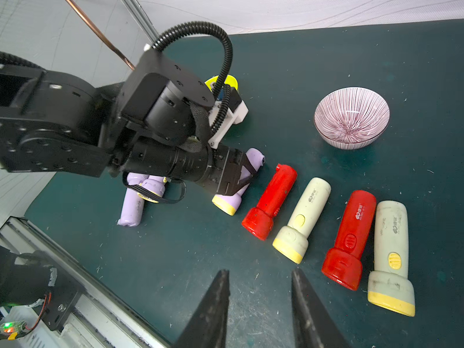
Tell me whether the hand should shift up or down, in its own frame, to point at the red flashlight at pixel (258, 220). down
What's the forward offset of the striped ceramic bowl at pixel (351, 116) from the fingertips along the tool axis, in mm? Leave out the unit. 309
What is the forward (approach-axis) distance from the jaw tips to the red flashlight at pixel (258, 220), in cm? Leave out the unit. 17.5
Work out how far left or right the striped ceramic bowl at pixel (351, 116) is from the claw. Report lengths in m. 0.175 to the right
